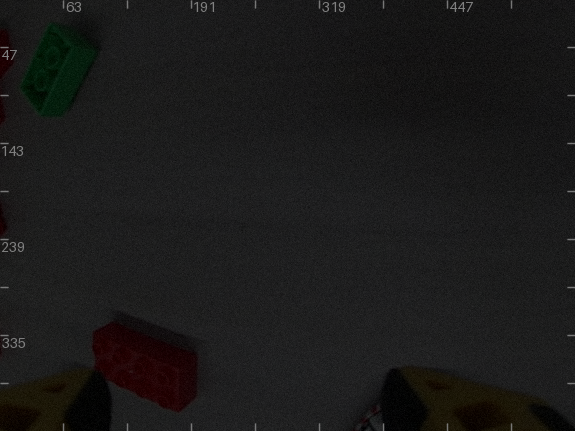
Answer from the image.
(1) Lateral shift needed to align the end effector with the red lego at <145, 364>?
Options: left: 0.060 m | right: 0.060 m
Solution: left: 0.060 m
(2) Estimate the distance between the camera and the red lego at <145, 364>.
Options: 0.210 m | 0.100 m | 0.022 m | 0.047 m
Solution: 0.210 m
